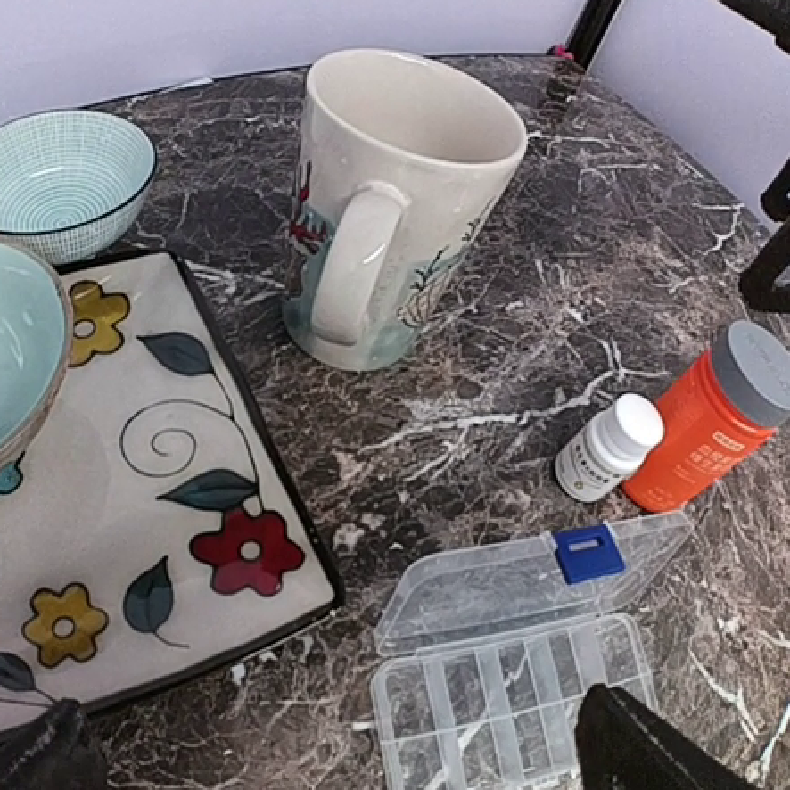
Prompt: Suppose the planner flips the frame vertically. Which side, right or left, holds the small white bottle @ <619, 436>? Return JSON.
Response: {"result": "right"}

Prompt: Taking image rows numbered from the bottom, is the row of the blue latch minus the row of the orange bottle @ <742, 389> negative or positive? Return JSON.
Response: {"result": "negative"}

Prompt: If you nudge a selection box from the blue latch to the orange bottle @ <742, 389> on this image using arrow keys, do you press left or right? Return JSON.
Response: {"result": "right"}

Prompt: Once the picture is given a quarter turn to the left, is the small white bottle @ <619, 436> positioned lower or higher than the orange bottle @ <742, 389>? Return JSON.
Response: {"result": "lower"}

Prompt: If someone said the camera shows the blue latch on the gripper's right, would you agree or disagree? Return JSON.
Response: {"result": "agree"}

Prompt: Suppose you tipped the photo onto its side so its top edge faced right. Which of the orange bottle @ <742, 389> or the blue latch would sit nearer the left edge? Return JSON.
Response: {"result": "the blue latch"}

